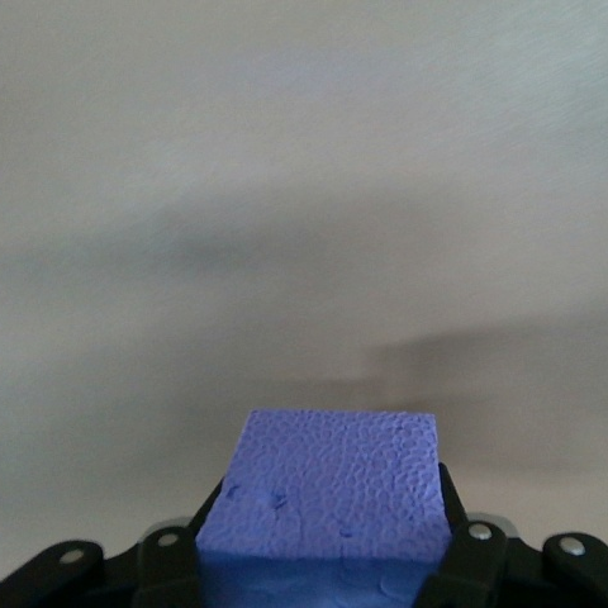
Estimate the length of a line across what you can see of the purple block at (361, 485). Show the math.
True size: about 5.6 cm
Edges: (223, 482), (440, 488)
Size in the image = sqrt((440 - 223)^2 + (488 - 482)^2) = 217 px
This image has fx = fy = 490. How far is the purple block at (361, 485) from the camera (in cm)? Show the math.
Depth = focal length * true size / size in the image = 490 * 5.6 / 217 = 12.6 cm
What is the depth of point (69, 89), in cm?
19.3
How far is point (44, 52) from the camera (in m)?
0.190
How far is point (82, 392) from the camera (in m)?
0.236
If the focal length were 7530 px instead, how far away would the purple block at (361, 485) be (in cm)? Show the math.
Depth = focal length * true size / size in the image = 7530 * 5.6 / 217 = 194.3 cm
